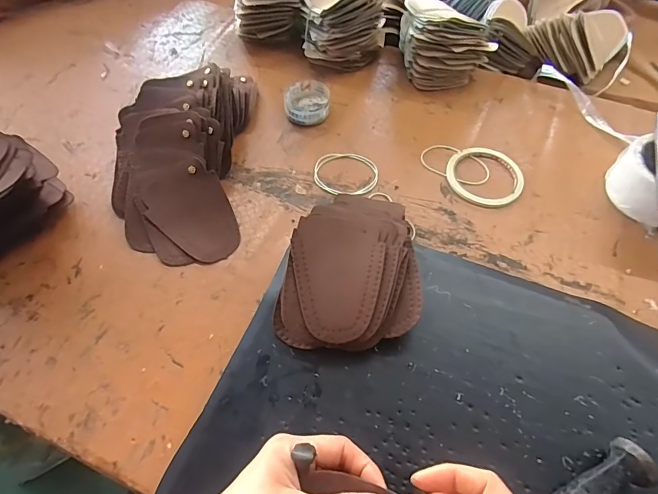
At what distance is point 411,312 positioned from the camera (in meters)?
0.38

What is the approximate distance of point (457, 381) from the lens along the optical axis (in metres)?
0.37

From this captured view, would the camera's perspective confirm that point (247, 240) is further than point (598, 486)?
Yes

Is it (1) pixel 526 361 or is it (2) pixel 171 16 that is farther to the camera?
(2) pixel 171 16

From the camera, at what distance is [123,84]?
0.62 metres

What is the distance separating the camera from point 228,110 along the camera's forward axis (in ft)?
1.70

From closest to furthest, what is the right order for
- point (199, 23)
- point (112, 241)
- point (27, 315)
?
point (27, 315), point (112, 241), point (199, 23)

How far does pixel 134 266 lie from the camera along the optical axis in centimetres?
45.2

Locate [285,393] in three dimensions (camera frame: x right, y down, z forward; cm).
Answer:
(-3.9, 12.9, 36.1)

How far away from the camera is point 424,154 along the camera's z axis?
0.55m

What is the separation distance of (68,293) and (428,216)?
0.41 meters

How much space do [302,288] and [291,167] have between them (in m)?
0.20

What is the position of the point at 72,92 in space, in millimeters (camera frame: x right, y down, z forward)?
(-386, -232, 613)

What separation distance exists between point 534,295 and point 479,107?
0.31 m

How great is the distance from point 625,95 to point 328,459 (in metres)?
0.72

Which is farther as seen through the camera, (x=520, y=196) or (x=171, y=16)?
(x=171, y=16)

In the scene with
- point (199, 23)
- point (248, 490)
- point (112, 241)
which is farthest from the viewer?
point (199, 23)

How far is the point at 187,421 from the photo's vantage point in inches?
14.36

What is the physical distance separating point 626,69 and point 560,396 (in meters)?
0.60

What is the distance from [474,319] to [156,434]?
1.024 ft

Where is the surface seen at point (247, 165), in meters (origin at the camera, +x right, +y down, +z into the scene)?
(-0.106, -0.107, 0.533)

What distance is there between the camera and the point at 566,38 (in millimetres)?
627

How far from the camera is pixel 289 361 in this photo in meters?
0.38
